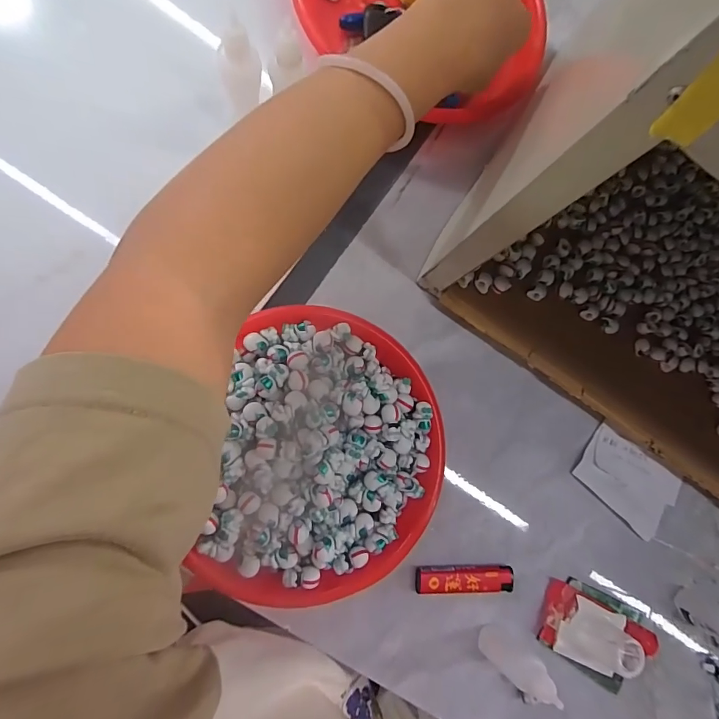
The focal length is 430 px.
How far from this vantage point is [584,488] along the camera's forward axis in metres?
0.364

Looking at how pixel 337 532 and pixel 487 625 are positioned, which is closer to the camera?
pixel 337 532

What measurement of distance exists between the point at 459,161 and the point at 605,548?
36.3cm

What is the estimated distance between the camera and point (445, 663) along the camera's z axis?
0.320 meters

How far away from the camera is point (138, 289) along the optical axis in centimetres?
16.9

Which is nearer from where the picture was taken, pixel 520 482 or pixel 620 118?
pixel 620 118

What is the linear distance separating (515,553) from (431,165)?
0.335m

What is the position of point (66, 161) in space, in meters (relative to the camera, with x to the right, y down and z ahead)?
(-0.325, -0.221, 0.485)

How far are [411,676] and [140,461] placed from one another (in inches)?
11.26

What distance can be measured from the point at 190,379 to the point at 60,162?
18.80 inches

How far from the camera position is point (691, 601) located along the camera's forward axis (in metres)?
0.360

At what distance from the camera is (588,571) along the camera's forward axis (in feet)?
1.166

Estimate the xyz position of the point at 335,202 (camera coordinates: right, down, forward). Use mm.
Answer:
(-13, -84, 227)

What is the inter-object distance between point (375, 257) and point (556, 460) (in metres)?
0.233

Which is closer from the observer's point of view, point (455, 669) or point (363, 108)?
point (363, 108)

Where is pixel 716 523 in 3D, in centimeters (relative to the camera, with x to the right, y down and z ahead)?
(33.8, 15.4, 39.1)

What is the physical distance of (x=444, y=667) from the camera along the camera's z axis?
0.318 meters

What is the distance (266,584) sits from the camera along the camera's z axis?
27.9 cm

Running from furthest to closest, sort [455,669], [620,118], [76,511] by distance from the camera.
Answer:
[455,669] > [620,118] > [76,511]

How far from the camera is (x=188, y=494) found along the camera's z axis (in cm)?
16.4

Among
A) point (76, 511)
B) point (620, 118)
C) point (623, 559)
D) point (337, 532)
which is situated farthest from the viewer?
point (623, 559)

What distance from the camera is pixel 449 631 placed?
0.326 metres

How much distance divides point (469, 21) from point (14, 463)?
0.306 metres
